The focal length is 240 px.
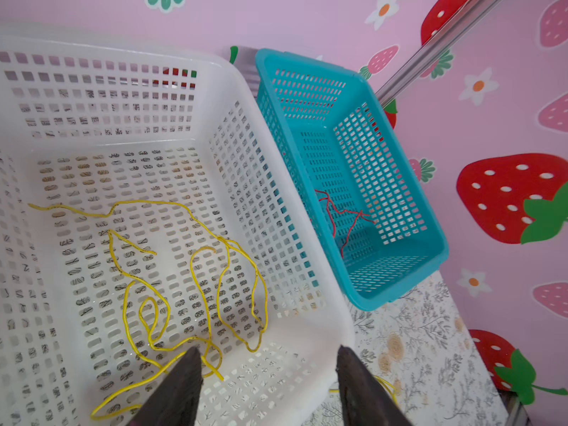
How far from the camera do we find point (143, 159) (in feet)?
0.97

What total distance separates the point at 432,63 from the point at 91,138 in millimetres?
681

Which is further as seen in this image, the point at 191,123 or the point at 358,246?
the point at 358,246

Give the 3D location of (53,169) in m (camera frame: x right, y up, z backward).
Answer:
(-0.241, 0.042, -0.238)

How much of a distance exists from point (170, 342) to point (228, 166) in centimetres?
20.5

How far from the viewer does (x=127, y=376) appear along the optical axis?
21.0 cm

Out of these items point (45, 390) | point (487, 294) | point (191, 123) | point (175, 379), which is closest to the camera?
point (175, 379)

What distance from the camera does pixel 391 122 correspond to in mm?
676

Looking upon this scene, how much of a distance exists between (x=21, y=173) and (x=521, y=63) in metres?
0.77

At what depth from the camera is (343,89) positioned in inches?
18.58

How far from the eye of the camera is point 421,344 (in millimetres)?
444

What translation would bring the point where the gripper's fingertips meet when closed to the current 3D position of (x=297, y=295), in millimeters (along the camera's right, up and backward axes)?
(21, -35, -181)

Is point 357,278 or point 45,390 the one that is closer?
point 45,390

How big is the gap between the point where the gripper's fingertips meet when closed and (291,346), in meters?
0.18

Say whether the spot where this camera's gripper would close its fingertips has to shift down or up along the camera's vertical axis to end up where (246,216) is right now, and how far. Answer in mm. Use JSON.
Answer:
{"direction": "up", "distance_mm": 50}

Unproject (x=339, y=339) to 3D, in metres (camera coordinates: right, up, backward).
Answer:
(0.054, -0.117, -0.234)

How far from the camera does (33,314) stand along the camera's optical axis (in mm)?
171

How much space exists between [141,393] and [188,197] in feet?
0.66

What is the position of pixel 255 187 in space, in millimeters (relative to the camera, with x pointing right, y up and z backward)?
(-37, 28, -295)

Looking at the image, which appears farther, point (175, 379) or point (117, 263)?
point (117, 263)

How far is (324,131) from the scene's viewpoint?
524 millimetres

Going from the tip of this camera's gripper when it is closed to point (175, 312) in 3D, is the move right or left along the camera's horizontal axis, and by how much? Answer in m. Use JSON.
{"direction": "left", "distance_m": 0.112}

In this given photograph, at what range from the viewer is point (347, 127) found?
50.2cm

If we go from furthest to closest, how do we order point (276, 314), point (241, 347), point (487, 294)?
point (487, 294) > point (276, 314) > point (241, 347)

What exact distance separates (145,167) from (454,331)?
645 mm

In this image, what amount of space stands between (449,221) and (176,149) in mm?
618

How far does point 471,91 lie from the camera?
0.54 meters
